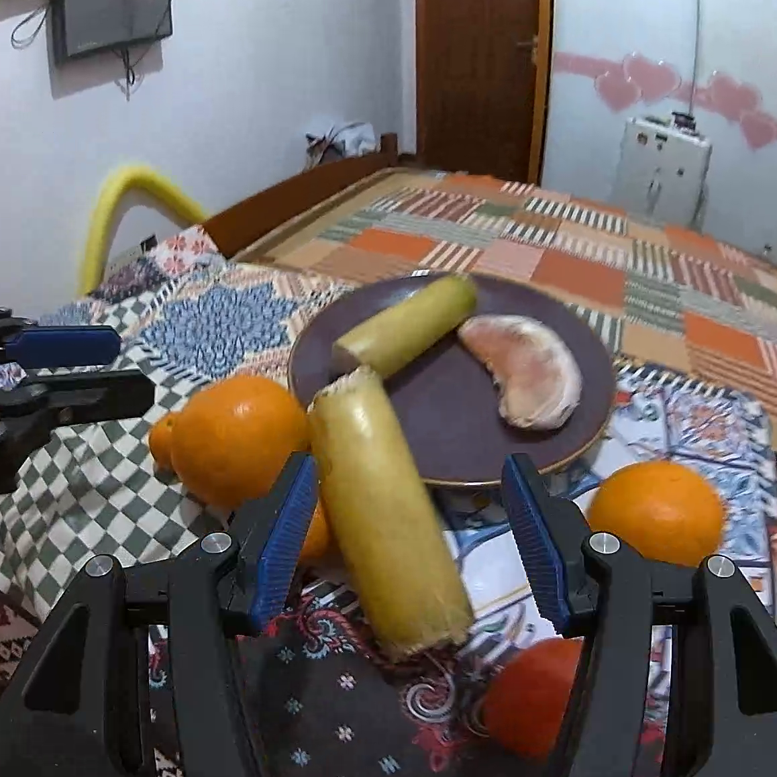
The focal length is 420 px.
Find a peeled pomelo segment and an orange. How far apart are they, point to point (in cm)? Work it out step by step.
Peeled pomelo segment: at (532, 367), depth ≈ 22.3 cm
Orange: at (659, 506), depth ≈ 12.9 cm
Difference across the image ≈ 5.8 cm
Depth difference = 22.3 - 12.9 = 9.4 cm
Distance = sqrt(difference across the image^2 + depth difference^2) = sqrt(5.8^2 + 9.4^2) = 11.0 cm
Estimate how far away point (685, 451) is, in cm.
20.7
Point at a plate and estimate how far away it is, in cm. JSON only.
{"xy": [443, 397], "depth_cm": 23.6}
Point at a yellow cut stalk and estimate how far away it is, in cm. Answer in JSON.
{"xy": [383, 519], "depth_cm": 13.4}
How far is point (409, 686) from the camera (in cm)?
12.2
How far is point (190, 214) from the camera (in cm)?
128.3
